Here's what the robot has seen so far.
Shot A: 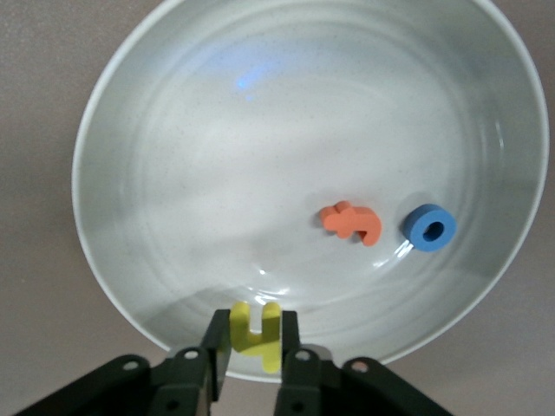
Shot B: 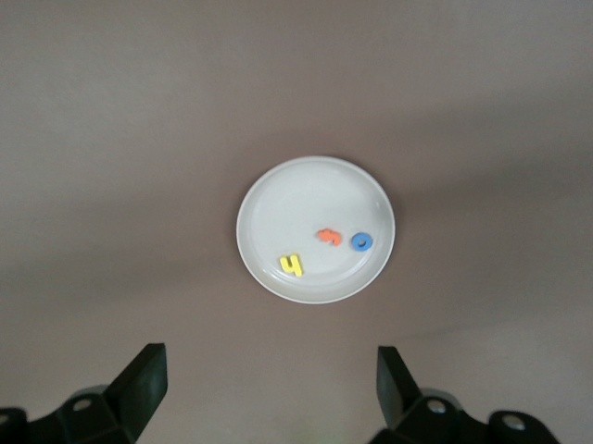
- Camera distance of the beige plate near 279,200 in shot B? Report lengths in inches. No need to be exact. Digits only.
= 18
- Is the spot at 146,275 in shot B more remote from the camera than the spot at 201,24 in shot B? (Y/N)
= Y.
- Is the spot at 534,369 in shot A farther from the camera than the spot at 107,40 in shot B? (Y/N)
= N.
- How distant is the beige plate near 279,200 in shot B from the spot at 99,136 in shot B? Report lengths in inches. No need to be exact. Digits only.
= 9
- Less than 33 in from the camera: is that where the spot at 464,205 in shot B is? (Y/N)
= Y.
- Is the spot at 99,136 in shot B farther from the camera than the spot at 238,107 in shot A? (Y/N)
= Y.
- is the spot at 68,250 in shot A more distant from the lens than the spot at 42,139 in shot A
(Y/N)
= Y.
